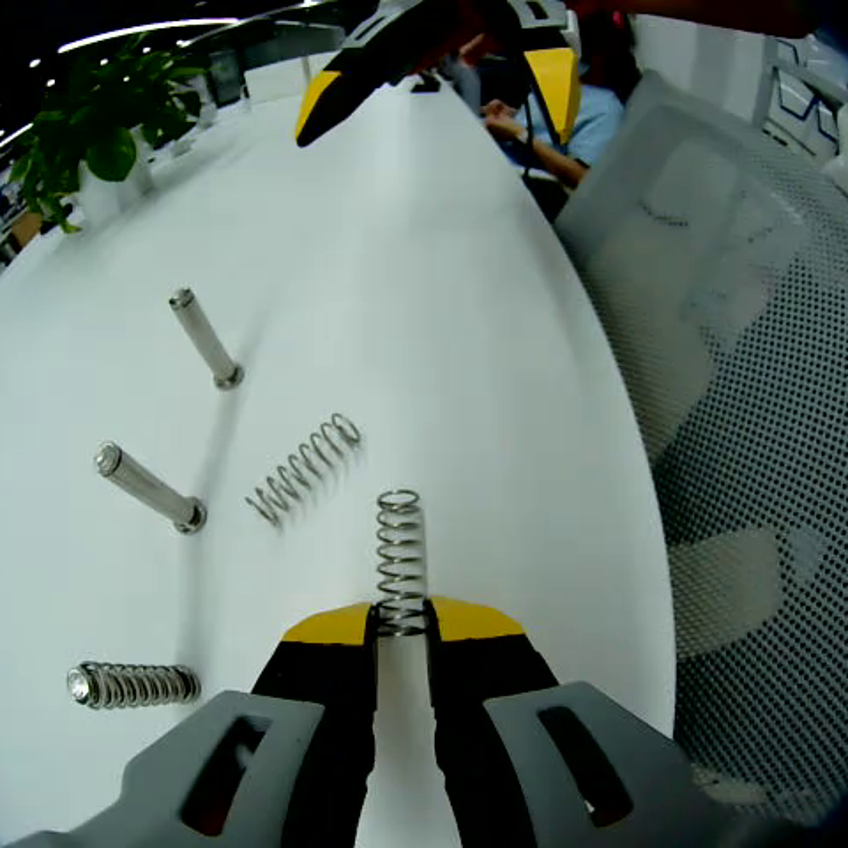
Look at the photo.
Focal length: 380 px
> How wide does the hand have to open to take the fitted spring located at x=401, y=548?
I'd estimate 1.7 cm.
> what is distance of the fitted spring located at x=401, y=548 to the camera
The fitted spring located at x=401, y=548 sits about 13.5 cm away.
